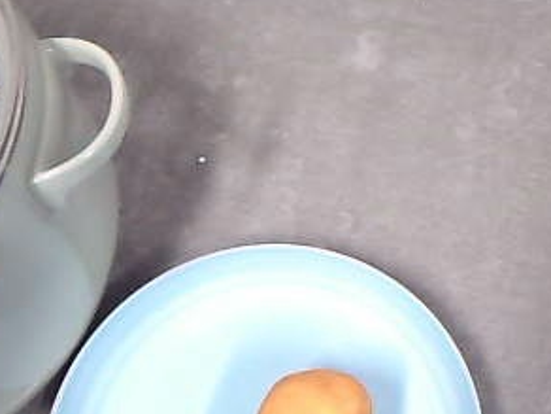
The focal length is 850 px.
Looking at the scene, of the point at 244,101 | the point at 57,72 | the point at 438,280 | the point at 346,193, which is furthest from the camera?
the point at 244,101

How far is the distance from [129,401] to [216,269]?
0.08 m

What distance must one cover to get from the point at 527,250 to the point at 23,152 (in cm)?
24.7

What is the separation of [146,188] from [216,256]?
0.254ft

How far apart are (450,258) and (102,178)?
0.18m

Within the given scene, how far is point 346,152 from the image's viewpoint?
1.553 ft

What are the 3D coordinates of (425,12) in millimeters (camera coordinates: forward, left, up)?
(512, -89, 114)

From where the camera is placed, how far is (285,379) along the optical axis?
366 millimetres

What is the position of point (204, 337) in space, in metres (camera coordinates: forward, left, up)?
(0.425, 0.036, -0.065)

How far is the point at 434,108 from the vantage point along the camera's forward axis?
1.571ft

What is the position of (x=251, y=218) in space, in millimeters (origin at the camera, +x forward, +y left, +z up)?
(462, 13, -6)

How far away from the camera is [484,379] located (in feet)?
1.31

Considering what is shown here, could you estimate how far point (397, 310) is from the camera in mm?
407

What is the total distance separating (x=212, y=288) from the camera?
1.401ft

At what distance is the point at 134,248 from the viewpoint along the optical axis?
46.3cm

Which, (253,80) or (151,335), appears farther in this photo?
(253,80)

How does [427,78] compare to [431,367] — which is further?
[427,78]

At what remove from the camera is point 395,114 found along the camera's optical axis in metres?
0.48

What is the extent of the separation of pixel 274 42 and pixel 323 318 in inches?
7.17

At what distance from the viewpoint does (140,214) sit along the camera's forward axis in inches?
18.60

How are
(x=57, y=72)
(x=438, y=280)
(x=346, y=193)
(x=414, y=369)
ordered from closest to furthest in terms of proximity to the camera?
1. (x=57, y=72)
2. (x=414, y=369)
3. (x=438, y=280)
4. (x=346, y=193)

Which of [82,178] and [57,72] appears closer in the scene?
[82,178]

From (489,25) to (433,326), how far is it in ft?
0.65
